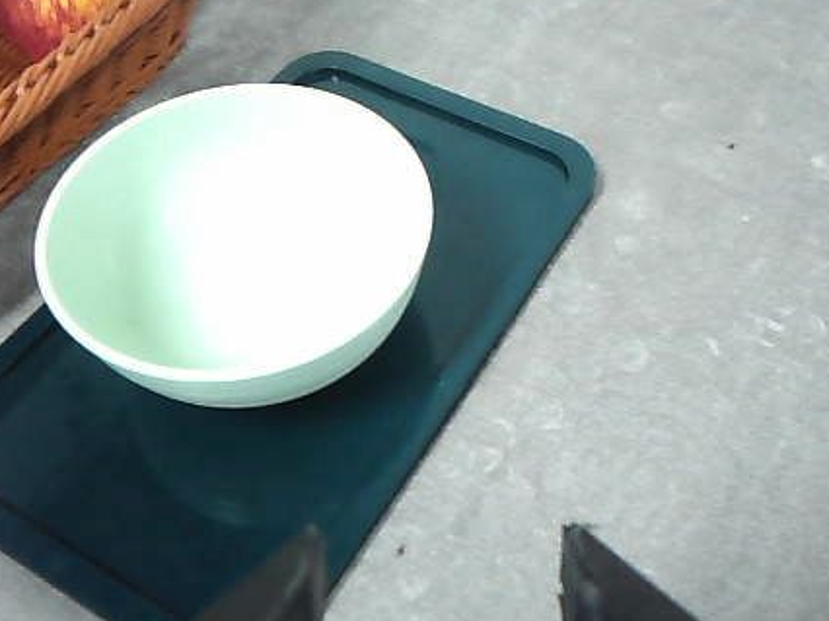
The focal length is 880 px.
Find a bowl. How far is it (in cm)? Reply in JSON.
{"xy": [230, 250], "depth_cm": 34.9}
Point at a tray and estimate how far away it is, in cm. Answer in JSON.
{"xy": [139, 499], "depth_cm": 30.8}
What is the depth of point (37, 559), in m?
0.294
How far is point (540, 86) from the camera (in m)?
0.427
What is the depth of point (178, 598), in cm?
28.9
